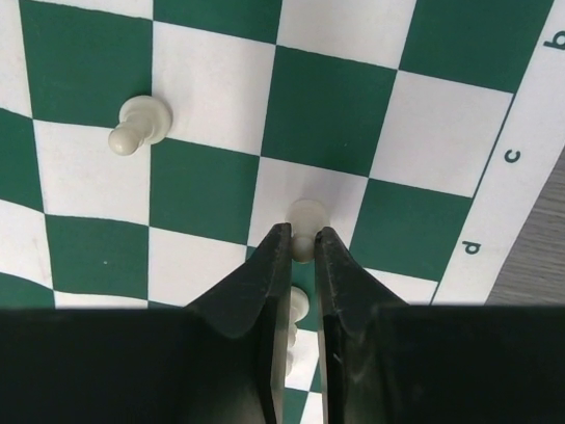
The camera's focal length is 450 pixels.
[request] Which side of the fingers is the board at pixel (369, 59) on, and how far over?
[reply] 0.8 inches to the right
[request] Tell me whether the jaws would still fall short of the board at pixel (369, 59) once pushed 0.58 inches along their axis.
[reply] Yes
